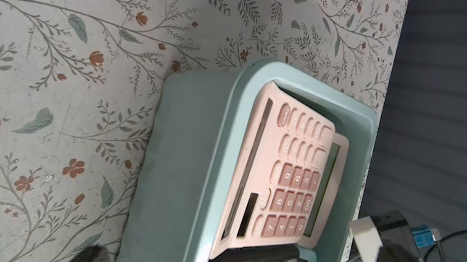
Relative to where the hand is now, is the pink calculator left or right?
right
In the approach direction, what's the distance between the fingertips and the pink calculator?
approx. 5.2 inches
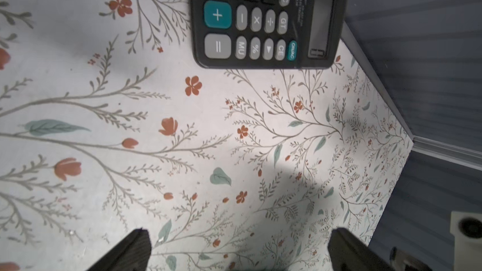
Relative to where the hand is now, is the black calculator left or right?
right
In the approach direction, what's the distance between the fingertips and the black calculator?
approx. 5.2 inches
